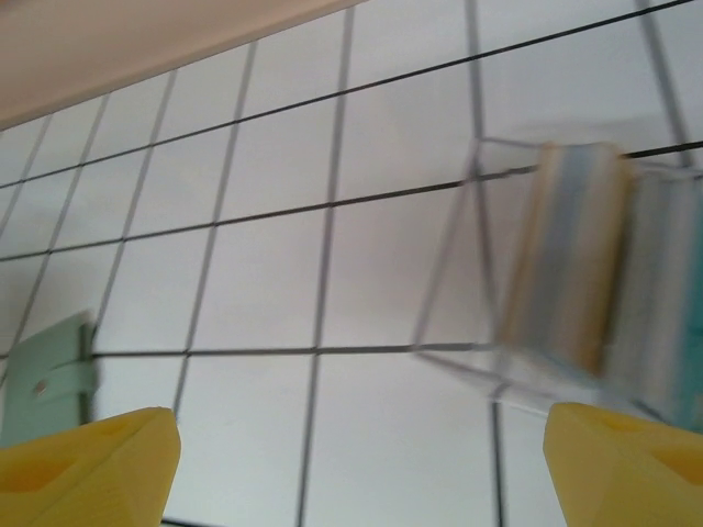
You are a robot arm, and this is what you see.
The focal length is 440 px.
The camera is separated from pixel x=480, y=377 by 22 centimetres.
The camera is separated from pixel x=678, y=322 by 14 centimetres.
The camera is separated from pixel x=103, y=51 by 48 centimetres.
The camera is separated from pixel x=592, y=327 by 15 centimetres.
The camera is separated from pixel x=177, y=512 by 25 centimetres.
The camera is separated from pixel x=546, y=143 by 25 centimetres.
